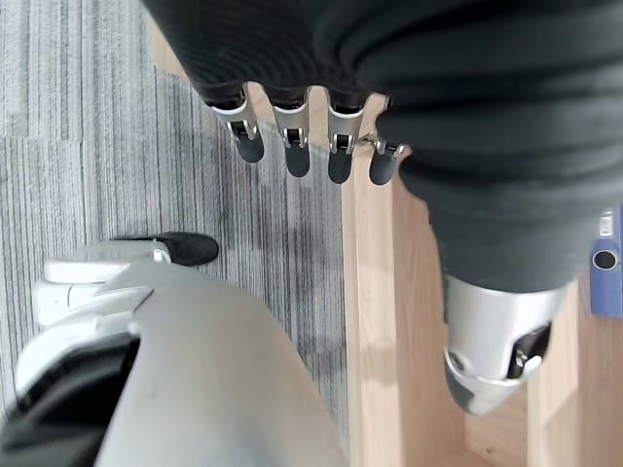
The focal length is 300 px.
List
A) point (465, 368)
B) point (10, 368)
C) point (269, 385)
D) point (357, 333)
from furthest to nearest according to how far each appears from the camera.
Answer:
point (357, 333) → point (10, 368) → point (269, 385) → point (465, 368)

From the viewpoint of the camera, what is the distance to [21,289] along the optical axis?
475mm

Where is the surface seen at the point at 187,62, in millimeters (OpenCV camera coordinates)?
(-33, -47, 77)

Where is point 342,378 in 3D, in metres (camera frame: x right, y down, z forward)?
(0.056, 0.313, 0.738)

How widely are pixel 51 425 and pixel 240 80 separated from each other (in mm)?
131

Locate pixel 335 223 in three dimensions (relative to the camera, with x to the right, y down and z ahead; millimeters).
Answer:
(39, -64, 719)

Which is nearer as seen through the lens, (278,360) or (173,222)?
(278,360)

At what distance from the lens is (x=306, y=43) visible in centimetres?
6.0

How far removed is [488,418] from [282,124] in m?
0.878

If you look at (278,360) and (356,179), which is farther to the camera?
(356,179)

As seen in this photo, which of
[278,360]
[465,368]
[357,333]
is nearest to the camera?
[465,368]

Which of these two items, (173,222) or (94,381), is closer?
(94,381)

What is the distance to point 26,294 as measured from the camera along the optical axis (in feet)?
1.567

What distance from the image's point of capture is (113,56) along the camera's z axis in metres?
0.520

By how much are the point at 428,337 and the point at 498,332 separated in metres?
0.756

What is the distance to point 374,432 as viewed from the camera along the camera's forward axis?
2.310 ft

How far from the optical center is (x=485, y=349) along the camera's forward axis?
7.3cm

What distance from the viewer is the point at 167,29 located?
0.218ft

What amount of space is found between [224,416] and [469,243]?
3.68 inches

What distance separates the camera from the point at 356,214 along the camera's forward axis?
671 millimetres

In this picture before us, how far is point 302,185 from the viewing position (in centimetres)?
67.9

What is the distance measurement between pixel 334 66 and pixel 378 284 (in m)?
0.657

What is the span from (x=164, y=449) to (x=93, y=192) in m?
0.562
